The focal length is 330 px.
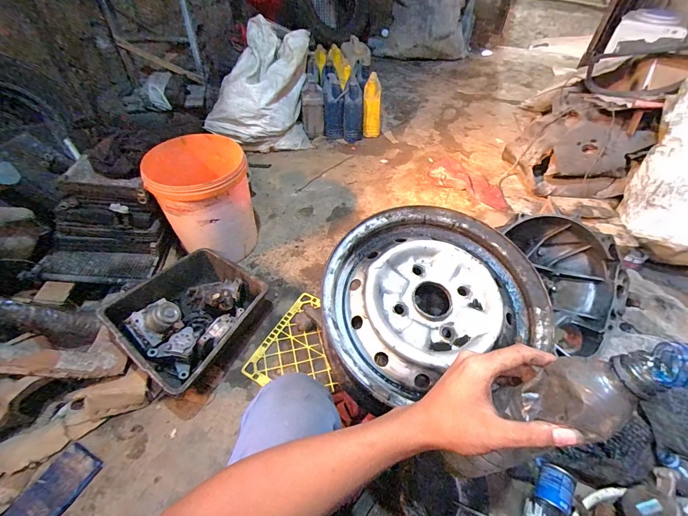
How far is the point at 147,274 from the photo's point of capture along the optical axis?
99.9 centimetres

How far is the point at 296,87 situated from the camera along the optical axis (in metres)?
1.609

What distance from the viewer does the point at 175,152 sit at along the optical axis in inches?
40.52

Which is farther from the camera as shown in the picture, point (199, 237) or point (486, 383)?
point (199, 237)

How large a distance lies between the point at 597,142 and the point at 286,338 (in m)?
1.388

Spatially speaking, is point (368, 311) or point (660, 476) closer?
point (368, 311)

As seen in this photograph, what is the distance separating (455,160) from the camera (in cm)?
164.6

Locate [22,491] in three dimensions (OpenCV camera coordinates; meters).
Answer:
(-0.690, 0.502, 0.702)

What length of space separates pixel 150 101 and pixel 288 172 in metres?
0.632

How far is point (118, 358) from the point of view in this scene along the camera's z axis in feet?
2.646

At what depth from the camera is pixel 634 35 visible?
1.662 m

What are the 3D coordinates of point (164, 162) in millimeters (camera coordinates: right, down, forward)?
(-559, -298, 1020)

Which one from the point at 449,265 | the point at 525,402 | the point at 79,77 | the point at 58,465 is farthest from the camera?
the point at 79,77

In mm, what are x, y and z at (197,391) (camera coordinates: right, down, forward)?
(-387, 353, 864)

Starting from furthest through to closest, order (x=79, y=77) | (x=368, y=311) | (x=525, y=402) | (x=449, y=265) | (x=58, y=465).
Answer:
(x=79, y=77) > (x=58, y=465) > (x=449, y=265) > (x=368, y=311) > (x=525, y=402)

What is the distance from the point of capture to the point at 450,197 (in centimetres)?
145.2

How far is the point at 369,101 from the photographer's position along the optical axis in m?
1.659

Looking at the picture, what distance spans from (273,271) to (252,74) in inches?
39.30

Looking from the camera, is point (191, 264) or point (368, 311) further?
point (191, 264)

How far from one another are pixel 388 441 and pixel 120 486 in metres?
0.737

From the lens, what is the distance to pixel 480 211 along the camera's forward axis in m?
1.396

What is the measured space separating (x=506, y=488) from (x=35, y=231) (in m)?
1.415

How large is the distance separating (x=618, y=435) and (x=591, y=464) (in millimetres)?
87
